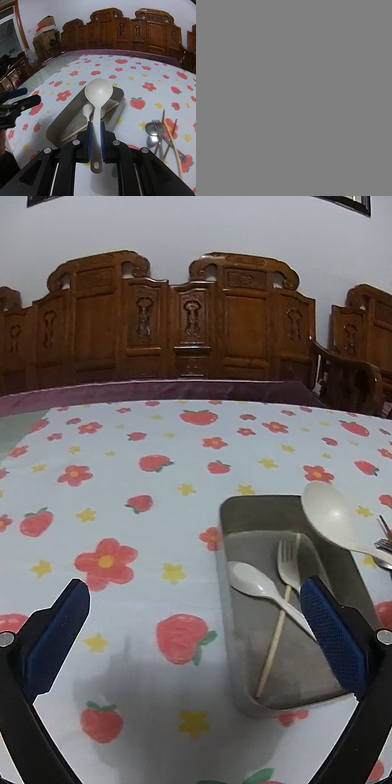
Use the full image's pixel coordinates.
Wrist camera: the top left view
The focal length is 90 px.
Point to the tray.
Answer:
(117,114)

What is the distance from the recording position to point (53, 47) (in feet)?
5.067

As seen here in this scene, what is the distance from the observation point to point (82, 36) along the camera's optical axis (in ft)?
4.386

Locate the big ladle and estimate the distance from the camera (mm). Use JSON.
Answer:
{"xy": [98, 96], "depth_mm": 175}

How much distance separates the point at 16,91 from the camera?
6.35 inches

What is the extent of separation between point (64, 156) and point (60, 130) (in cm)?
18.6

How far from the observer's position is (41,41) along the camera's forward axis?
4.593 ft

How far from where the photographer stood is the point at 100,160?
0.084 meters

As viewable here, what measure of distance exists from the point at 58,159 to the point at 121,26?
141.2cm

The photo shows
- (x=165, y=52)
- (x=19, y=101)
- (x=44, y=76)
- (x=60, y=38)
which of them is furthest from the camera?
(x=60, y=38)

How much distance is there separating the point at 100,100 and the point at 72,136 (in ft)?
0.424

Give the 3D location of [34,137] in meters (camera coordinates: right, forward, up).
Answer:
(-0.204, 0.230, -0.125)

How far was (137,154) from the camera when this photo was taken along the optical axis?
67mm

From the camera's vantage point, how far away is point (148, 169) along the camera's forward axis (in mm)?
43

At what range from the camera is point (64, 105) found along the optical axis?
0.319 meters

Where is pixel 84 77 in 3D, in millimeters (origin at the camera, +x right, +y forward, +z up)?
(-66, 437, 97)

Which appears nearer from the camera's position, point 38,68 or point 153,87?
point 153,87

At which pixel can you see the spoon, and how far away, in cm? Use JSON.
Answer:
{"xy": [87, 111], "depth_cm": 25.9}

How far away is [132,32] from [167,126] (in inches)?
48.15

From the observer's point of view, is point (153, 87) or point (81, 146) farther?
point (153, 87)
